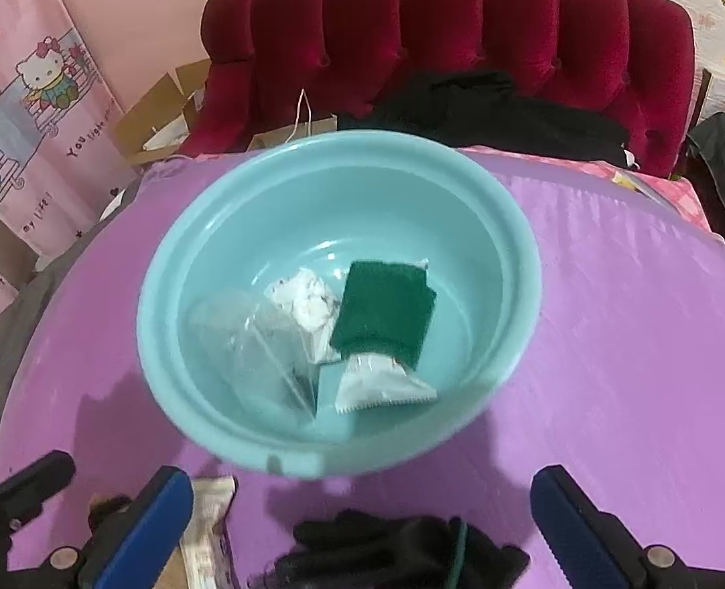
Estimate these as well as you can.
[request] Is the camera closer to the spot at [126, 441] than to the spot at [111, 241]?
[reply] yes
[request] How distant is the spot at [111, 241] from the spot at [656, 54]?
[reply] 112.0 cm
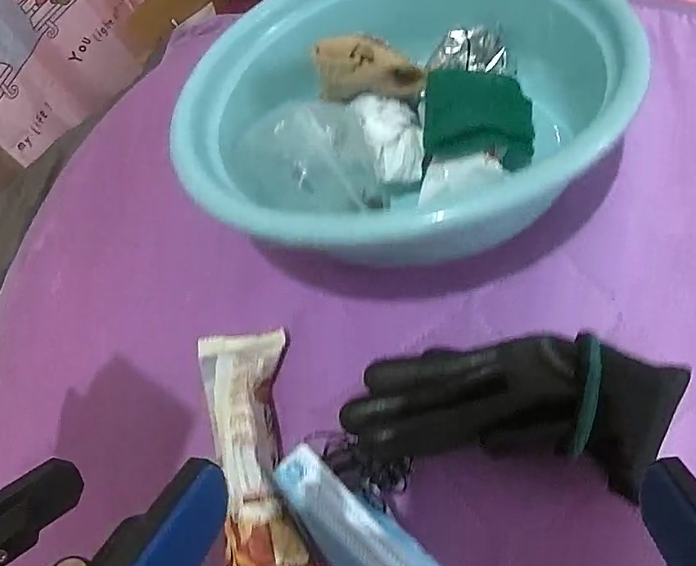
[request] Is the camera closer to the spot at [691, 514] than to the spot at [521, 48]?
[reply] yes
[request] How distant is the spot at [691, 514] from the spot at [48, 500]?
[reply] 16.7 cm
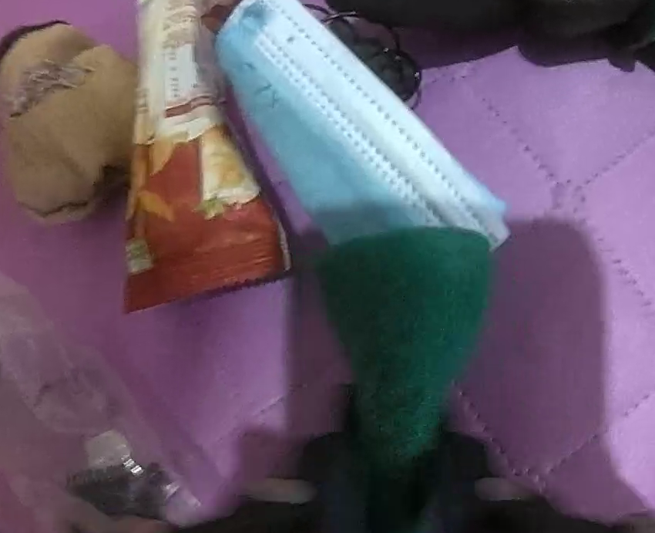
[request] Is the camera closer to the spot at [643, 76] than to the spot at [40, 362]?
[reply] yes
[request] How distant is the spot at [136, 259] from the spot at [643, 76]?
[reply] 17.7 cm
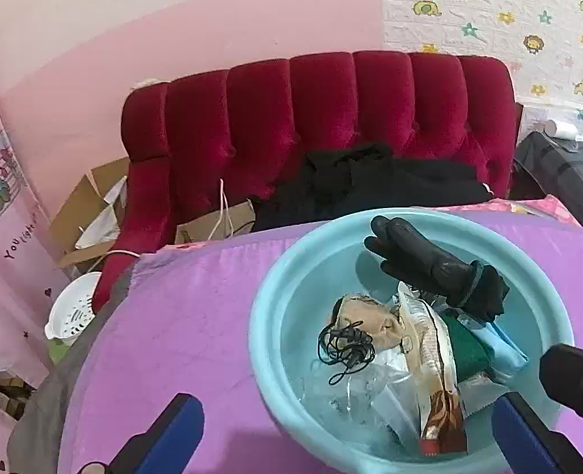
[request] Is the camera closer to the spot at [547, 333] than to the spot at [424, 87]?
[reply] yes
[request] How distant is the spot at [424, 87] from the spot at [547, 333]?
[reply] 89.5 cm
